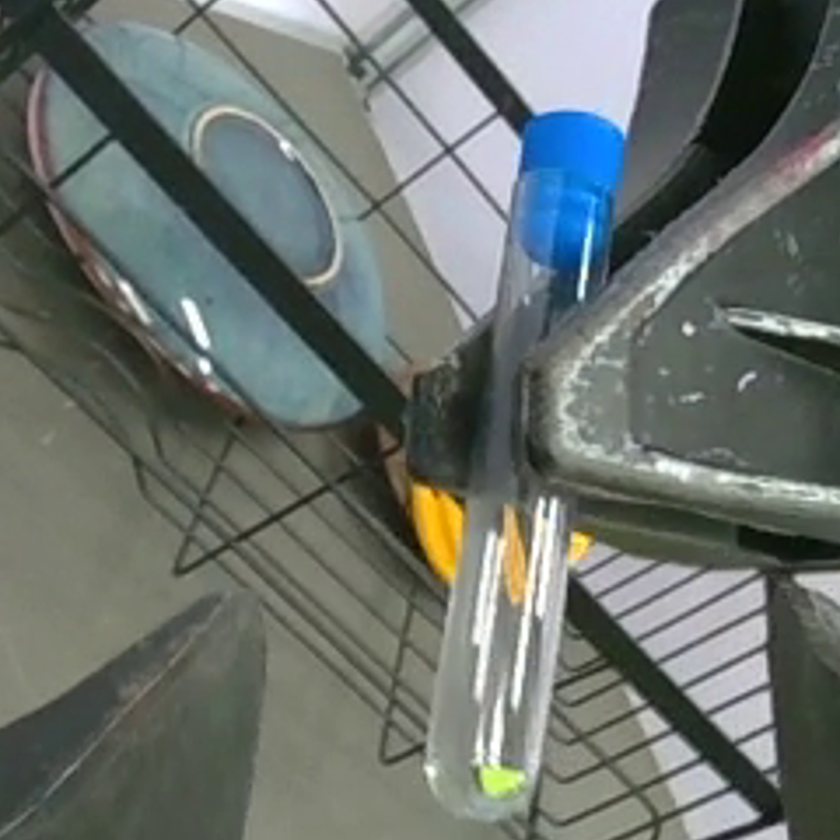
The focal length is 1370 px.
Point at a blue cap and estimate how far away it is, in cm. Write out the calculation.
Location: (572, 148)
Opposite edges: (519, 182), (613, 195)
Size in pixels = √((613 - 519)² + (195 - 182)²) = 95 px
Physical size ≈ 1.1 cm
Distance from the camera = focal length · physical size / size in pixels = 1370 · 1.1 / 95 = 15.9 cm
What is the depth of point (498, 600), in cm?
14.3
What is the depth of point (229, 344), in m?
0.580
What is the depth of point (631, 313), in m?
0.154
